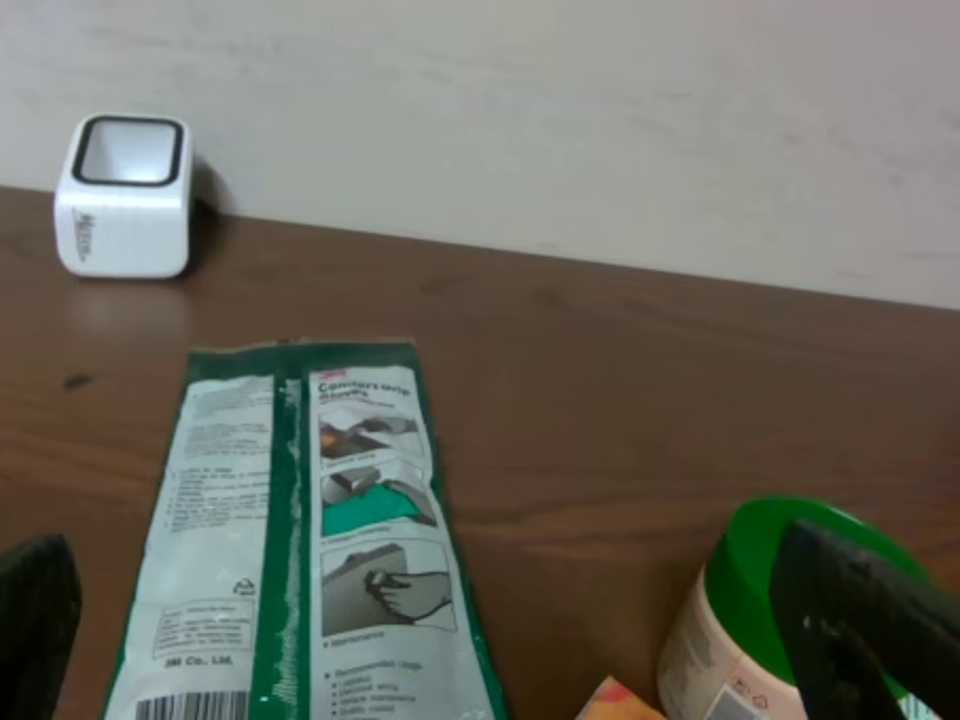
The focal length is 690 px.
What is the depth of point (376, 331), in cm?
47.7
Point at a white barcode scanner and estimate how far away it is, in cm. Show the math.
Pixel: (119, 204)
Opposite edges: (57, 193), (192, 200)
Size in the image = sqrt((192 - 57)^2 + (200 - 193)^2) = 135 px
Actual size ≈ 9.0 cm
Distance = focal length * actual size / size in the image = 690 * 9.0 / 135 = 46.0 cm
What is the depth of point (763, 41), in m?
0.526
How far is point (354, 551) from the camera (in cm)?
27.3
